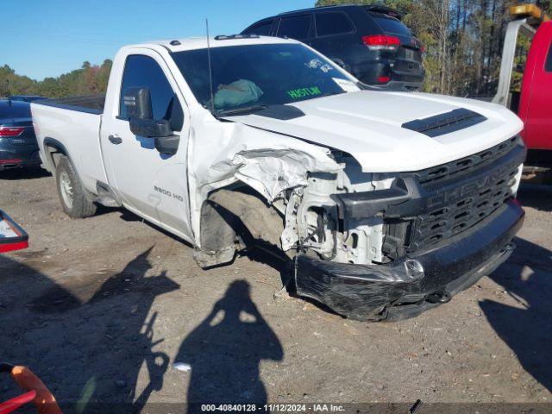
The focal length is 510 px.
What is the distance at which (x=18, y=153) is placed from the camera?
962 centimetres

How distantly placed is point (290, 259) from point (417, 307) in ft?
2.83

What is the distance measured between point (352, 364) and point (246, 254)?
6.60 feet

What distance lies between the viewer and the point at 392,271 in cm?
287

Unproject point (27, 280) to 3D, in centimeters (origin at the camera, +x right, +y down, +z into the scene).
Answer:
(-234, 69, 477)

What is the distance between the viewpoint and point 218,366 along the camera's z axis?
321cm

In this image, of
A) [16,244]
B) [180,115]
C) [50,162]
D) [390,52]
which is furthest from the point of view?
[390,52]

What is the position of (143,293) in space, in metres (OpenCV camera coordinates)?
(-1.13, 0.74, 4.32)

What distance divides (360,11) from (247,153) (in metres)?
6.53

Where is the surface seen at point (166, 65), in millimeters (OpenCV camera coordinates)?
(-898, -1160, 4180)

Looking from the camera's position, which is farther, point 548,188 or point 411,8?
point 411,8

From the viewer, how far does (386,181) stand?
285 centimetres

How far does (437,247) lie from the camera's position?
304 cm

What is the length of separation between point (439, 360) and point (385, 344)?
360mm

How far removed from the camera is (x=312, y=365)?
125 inches

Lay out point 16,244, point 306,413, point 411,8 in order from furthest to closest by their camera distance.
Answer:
point 411,8, point 306,413, point 16,244

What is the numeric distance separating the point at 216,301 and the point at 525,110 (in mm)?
4165

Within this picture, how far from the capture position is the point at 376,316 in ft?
10.2

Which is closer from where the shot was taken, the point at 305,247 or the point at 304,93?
the point at 305,247

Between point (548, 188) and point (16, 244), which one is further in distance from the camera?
point (548, 188)

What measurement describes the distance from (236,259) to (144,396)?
83.0 inches

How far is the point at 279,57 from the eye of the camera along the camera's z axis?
461 cm

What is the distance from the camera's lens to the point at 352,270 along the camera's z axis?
2908 mm
